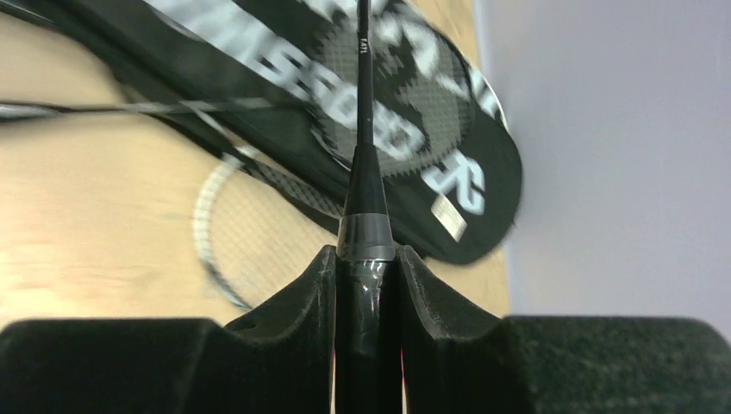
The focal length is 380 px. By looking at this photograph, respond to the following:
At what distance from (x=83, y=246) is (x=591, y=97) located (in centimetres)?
58.2

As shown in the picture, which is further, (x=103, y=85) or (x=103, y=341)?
(x=103, y=85)

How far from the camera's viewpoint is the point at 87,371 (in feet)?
0.10

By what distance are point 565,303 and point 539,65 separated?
14.58 inches

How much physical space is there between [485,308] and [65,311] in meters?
0.57

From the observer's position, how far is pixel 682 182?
422 mm

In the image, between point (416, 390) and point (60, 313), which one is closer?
point (416, 390)

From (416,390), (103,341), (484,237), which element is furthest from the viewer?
(484,237)

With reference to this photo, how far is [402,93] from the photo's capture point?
0.46 m

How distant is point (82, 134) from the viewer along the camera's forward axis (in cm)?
31.8

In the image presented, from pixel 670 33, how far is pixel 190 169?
0.52m

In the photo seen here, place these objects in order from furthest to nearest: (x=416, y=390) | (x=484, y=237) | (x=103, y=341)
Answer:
1. (x=484, y=237)
2. (x=416, y=390)
3. (x=103, y=341)

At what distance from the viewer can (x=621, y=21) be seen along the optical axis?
0.42 m

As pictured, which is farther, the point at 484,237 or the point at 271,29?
the point at 484,237

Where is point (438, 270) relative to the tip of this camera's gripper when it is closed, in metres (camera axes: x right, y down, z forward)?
(0.102, 0.072, 0.421)

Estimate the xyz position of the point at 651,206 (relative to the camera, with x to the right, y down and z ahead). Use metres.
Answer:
(0.344, -0.008, 0.457)

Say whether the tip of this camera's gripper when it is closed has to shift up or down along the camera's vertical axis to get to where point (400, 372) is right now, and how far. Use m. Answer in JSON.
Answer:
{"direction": "down", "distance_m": 0.035}

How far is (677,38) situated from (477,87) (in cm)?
22.8

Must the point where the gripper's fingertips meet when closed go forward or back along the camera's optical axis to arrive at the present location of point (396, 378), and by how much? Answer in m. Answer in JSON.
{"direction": "back", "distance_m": 0.033}

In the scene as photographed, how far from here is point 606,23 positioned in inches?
17.06

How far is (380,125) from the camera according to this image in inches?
17.89

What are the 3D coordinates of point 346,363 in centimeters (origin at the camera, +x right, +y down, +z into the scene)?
(-0.8, 4.6, 11.5)

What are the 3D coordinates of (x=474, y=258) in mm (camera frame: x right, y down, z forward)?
(151, 67, 555)

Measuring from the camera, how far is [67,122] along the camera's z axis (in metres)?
0.31

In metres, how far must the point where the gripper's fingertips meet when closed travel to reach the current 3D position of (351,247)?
0.02

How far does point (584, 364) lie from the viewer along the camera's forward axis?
3.1 cm

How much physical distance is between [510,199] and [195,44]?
1.526 ft
